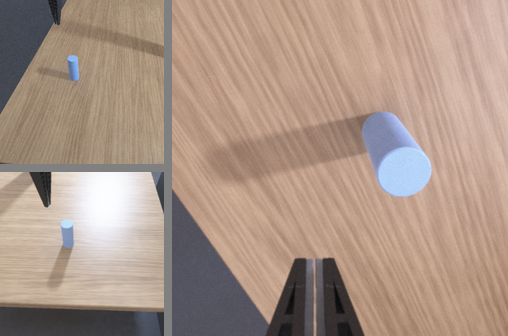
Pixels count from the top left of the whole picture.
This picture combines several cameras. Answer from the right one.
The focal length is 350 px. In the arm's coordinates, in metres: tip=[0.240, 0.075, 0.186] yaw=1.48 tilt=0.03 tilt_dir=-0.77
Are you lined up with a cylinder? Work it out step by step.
Cylinder: at (395, 155)
Where the gripper would land: (318, 118)
Gap right in the image ≈ 0.045 m
Gap up in the image ≈ 0.001 m
Image right, in the arm's axes = (cos(yaw), sin(yaw)) = (cos(1.48), sin(1.48)) = (0.091, 0.996)
Image up, in the arm's axes = (-sin(yaw), cos(yaw)) = (-0.996, 0.091)
Move = gap right * image right + gap up * image up = 0.045 * (0.091, 0.996) + 0.001 * (-0.996, 0.091) = (0.003, 0.045) m
New position = tip + move = (0.240, 0.075) + (0.003, 0.045) = (0.243, 0.120) m
Distance to move = sqrt(0.003^2 + 0.045^2) = 0.045 m
Lined up (within 0.02 m)? 0.045 >= 0.02, so no
